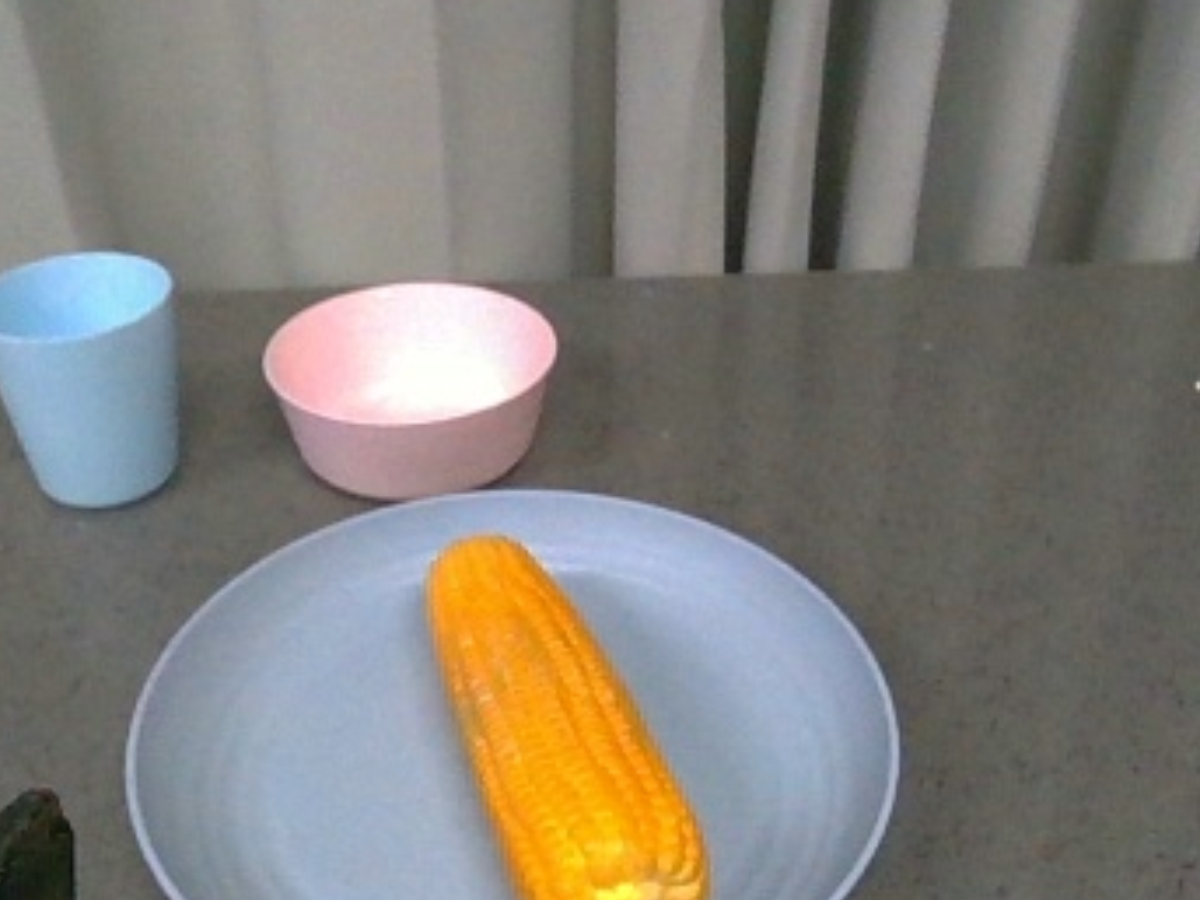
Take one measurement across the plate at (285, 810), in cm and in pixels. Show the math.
True size ≈ 21.6 cm
Edge pixels: (131, 818), (899, 722)
Size in pixels = √((899 - 131)² + (818 - 722)²) = 774 px
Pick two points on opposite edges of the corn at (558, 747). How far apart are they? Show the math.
True size ≈ 4.9 cm
Edge pixels: (478, 788), (638, 708)
Size in pixels = √((638 - 478)² + (788 - 708)²) = 179 px
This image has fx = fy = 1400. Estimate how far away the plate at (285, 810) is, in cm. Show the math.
Distance from the camera = focal length × true size / size in pixels = 1400 × 21.6 / 774 = 39.1 cm
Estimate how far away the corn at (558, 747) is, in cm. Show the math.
Distance from the camera = focal length × true size / size in pixels = 1400 × 4.9 / 179 = 38.3 cm
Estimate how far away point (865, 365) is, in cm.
64.3
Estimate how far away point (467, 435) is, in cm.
53.4
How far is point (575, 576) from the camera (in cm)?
49.2
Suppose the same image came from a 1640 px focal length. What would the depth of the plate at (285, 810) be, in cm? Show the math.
Distance from the camera = focal length × true size / size in pixels = 1640 × 21.6 / 774 = 45.8 cm
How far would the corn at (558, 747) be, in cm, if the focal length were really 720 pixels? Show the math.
Distance from the camera = focal length × true size / size in pixels = 720 × 4.9 / 179 = 19.7 cm
